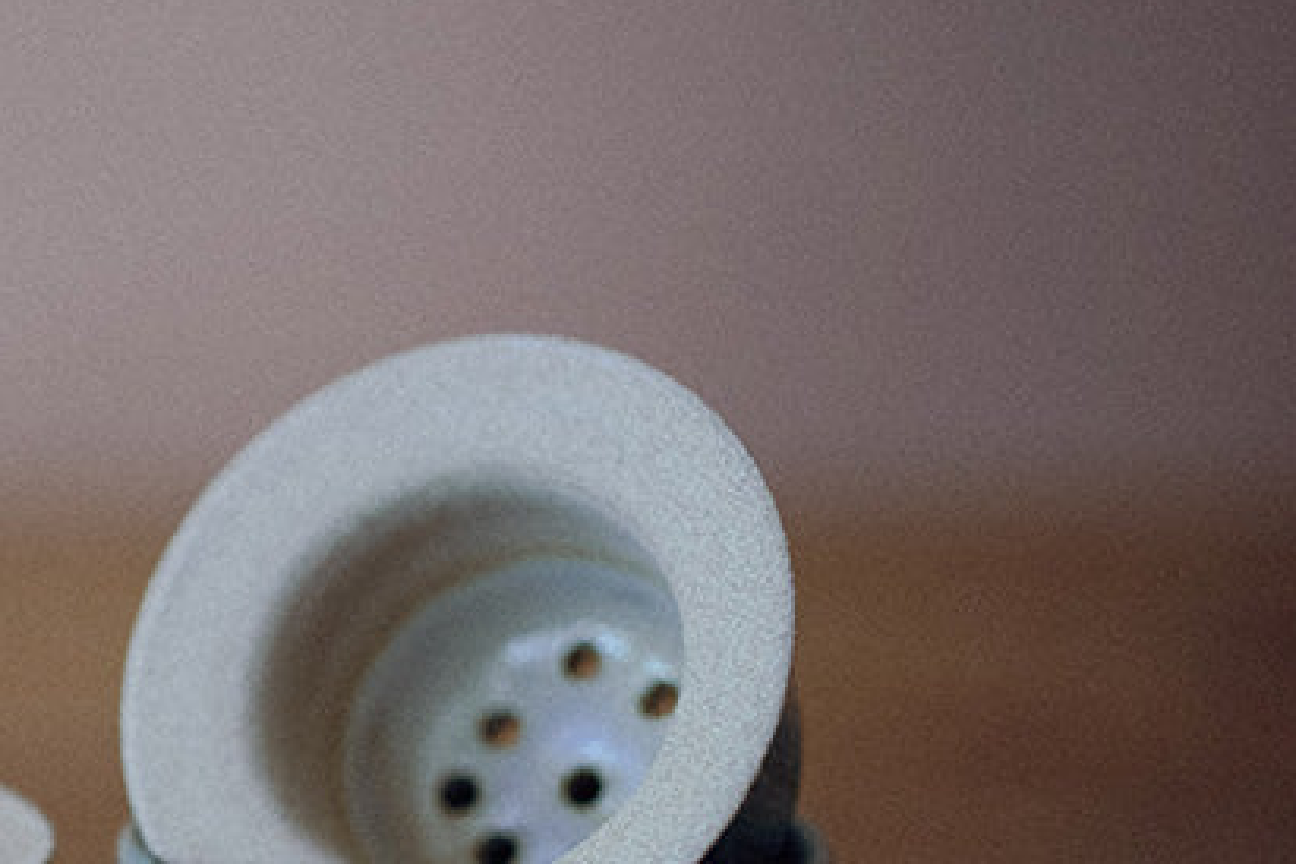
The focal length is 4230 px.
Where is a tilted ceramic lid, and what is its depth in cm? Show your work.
Pixel: (465, 648)
Endpoints: (130, 780), (780, 528)
Size in pixels = √((780 − 130)² + (780 − 528)²) = 697 px
True size ≈ 7.8 cm
Distance from the camera = focal length × true size / size in pixels = 4230 × 7.8 / 697 = 47.3 cm
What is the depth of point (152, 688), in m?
0.474
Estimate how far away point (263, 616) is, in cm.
47.4
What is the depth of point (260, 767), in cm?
47.1
